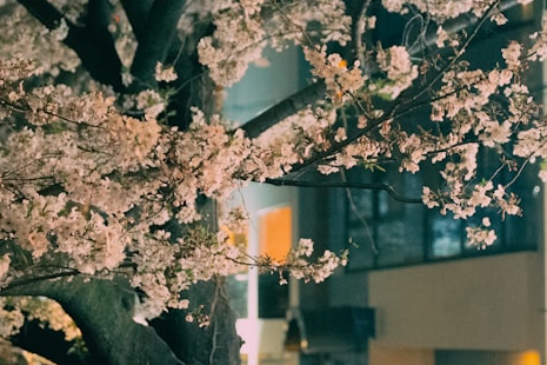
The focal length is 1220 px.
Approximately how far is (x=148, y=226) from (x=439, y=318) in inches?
537

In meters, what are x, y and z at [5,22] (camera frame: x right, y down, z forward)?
(-2.70, -1.61, 12.50)

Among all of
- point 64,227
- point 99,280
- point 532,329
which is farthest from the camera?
point 532,329

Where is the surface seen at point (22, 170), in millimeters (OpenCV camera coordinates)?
(-1414, -69, 6976)

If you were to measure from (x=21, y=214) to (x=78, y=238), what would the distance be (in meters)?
0.40

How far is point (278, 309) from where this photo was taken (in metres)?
29.9

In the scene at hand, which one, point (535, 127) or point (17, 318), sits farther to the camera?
point (17, 318)

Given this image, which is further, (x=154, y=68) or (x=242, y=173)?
(x=154, y=68)

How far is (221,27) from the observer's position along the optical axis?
894 centimetres

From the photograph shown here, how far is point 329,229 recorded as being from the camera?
85.0 ft

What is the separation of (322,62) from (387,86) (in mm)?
458

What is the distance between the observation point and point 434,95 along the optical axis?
7776mm

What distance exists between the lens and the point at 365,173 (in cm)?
2267

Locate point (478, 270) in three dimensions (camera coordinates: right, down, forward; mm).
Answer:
(3223, 1380, 19085)

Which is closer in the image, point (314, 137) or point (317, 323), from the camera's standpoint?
point (314, 137)

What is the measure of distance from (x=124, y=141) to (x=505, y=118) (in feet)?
10.7

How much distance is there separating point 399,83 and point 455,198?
3.68 ft

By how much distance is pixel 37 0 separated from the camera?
30.8 ft

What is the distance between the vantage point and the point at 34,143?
7051 mm

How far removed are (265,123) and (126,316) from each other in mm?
1637

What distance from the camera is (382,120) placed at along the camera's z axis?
6.78m

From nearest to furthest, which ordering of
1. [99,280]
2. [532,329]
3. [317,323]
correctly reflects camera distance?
[99,280]
[532,329]
[317,323]

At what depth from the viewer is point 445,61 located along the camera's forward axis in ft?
25.2
